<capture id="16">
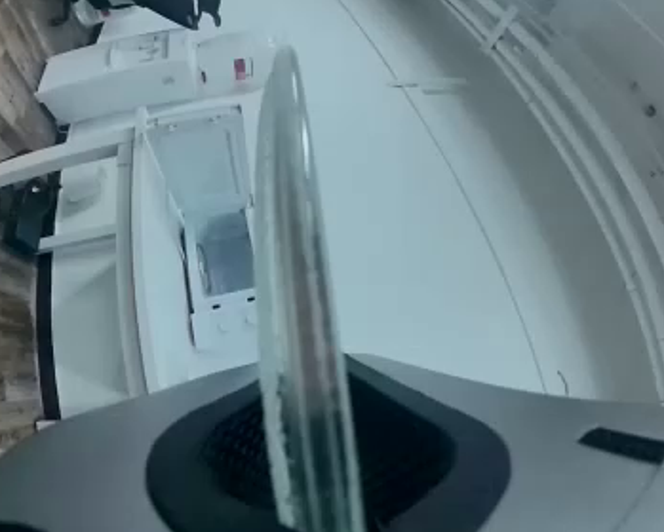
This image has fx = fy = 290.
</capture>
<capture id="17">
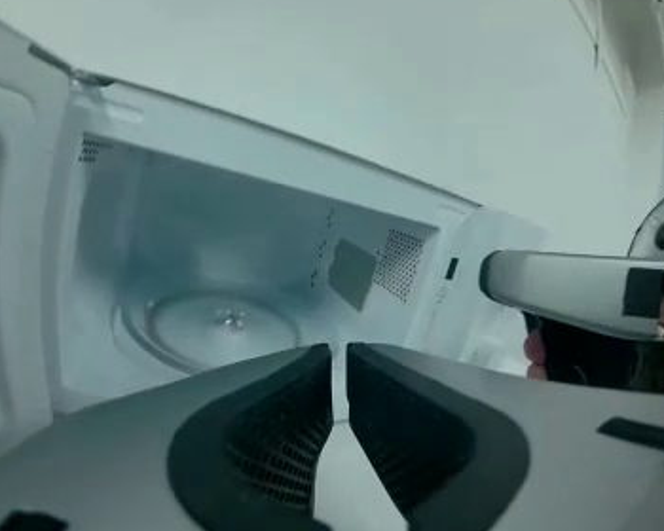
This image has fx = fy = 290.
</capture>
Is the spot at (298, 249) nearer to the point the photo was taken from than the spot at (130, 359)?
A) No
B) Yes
A
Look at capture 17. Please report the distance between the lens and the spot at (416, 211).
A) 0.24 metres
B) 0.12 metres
A
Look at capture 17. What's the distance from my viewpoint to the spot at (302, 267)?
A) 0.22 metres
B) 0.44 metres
B
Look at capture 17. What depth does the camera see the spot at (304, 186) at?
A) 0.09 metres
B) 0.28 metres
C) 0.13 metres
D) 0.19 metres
D
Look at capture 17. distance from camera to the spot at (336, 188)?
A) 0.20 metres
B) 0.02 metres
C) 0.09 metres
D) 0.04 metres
A
